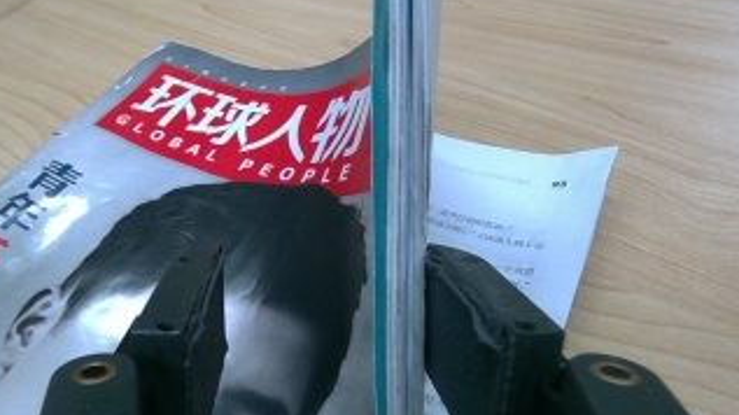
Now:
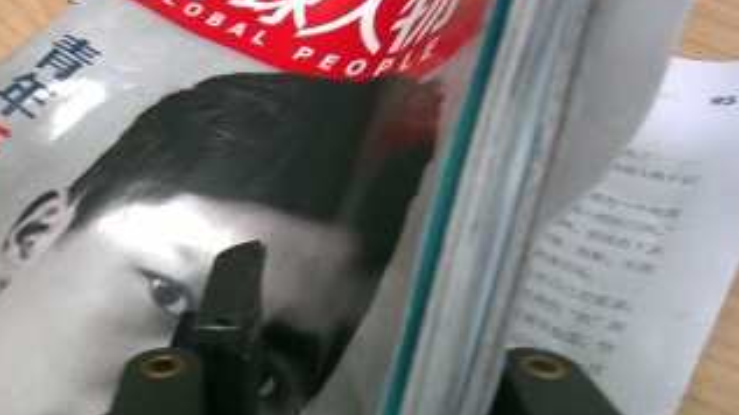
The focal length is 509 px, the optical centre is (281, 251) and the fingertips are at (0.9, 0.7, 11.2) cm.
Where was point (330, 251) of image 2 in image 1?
[282, 332]
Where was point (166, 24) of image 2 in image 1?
[136, 148]
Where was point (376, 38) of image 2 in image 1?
[300, 148]
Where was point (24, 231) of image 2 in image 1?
[24, 324]
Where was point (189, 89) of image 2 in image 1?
[157, 199]
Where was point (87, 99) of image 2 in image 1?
[72, 212]
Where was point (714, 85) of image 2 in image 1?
[550, 172]
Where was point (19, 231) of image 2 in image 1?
[20, 324]
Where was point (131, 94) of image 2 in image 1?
[109, 206]
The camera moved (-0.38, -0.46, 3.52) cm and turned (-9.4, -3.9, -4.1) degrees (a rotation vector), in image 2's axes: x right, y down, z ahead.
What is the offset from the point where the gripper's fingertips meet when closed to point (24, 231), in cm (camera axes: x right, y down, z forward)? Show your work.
In image 1: (24, 324)
Lens distortion: small
Without the rotation = (24, 324) rotated by (9.4, 3.9, 4.1) degrees = (66, 222)
Disparity in x = 66 - 24 = 42 px
Pixels from centre = 66 - 281 = -215 px
Depth = (focal length * move right - pixels from centre * move ahead) / disparity = (509 * (-0.38) - (-215) * 3.52) / 42 = (-193.42 - (-756.8)) / 42 = 563.38 / 42 = 13.4 cm
Right of the camera = (x - centre x) * depth / focal length = (24 - 281) * 13.4 / 509 = -6.8 cm
Down from the camera = (y - centre y) * depth / focal length = (231 - 251) * 13.4 / 509 = -0.5 cm
Offset = (right, down, depth) - fingertips = (-6.8, -0.5, 13.4) - (0.9, 0.7, 11.2) = (-7.7, -1.2, 2.2) cm
Would closing now pinch that exact spot? no
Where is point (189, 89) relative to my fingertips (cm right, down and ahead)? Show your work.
In image 1: (157, 199)
Lens distortion: small
Without the rotation = (157, 199) rotated by (9.4, 3.9, 4.1) degrees = (197, 106)
Disparity in y = 106 - 89 = 17 px
Pixels from centre = 106 - 251 = -145 px
Depth = (focal length * move down - pixels from centre * move ahead) / disparity = (509 * (-0.46) - (-145) * 3.52) / 17 = (-234.14 - (-510.4)) / 17 = 276.26 / 17 = 16.3 cm
Right of the camera = (x - centre x) * depth / focal length = (189 - 281) * 16.3 / 509 = -2.9 cm
Down from the camera = (y - centre y) * depth / focal length = (89 - 251) * 16.3 / 509 = -5.2 cm
Offset = (right, down, depth) - fingertips = (-2.9, -5.2, 16.3) - (0.9, 0.7, 11.2) = (-3.8, -5.9, 5.1) cm
Would closing now pinch that exact spot? no
